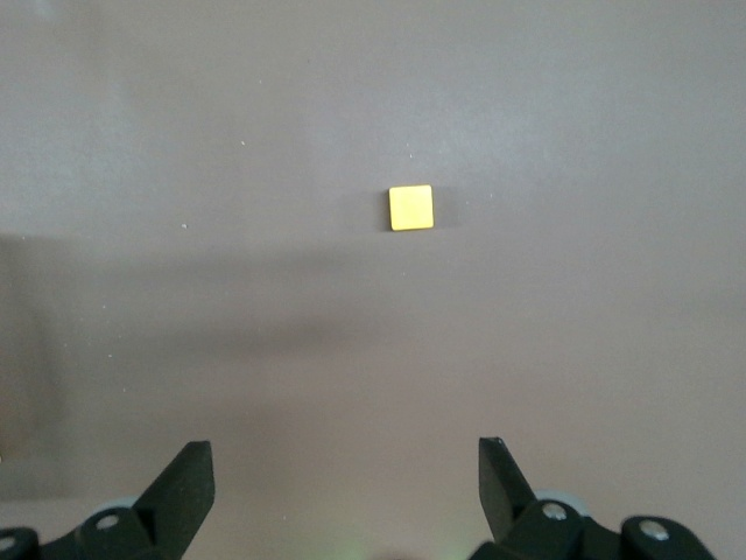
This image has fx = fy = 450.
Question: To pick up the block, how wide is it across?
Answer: ~5.0 cm

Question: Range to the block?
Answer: ~54.4 cm

